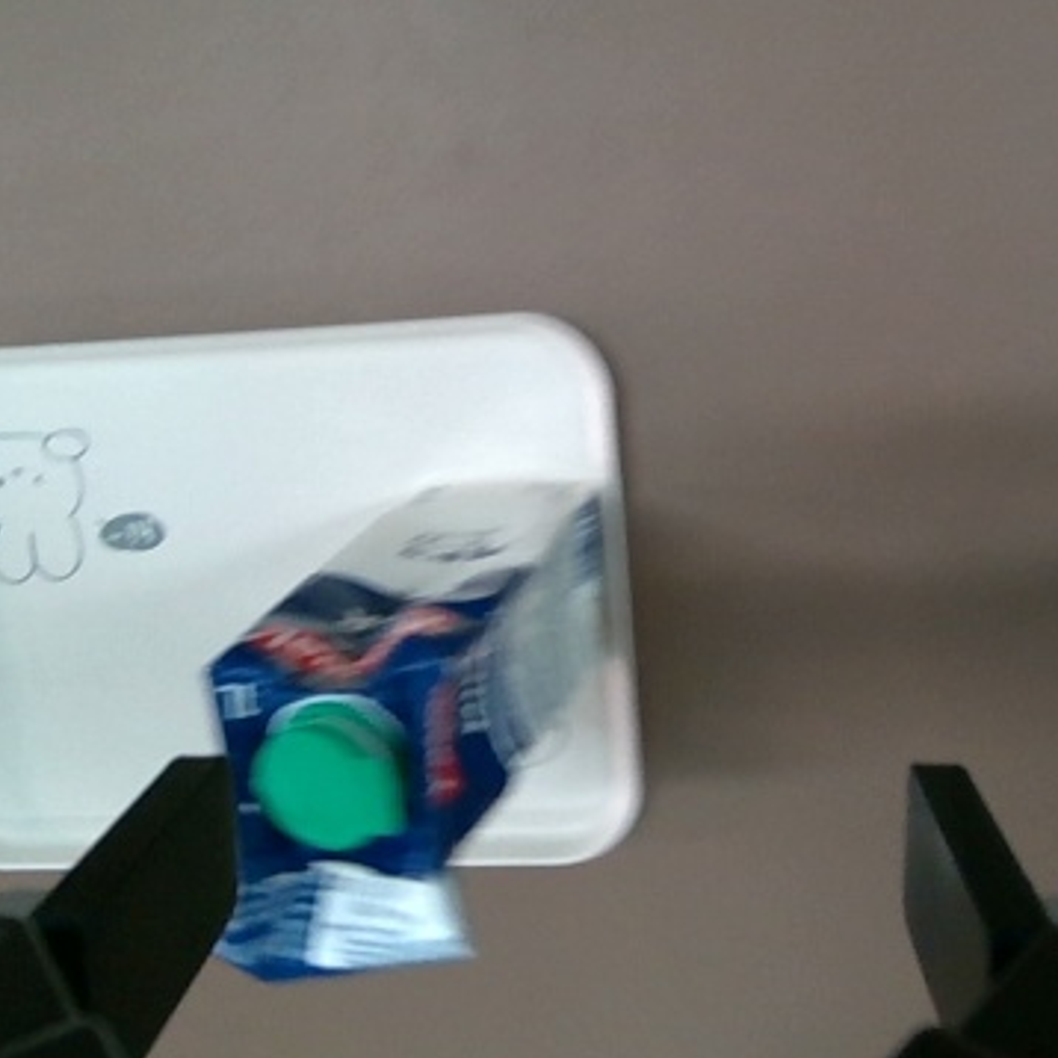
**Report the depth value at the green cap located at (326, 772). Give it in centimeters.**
Estimated at 25.0 centimeters.

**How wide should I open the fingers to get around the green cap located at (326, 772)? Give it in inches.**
About 1.4 inches.

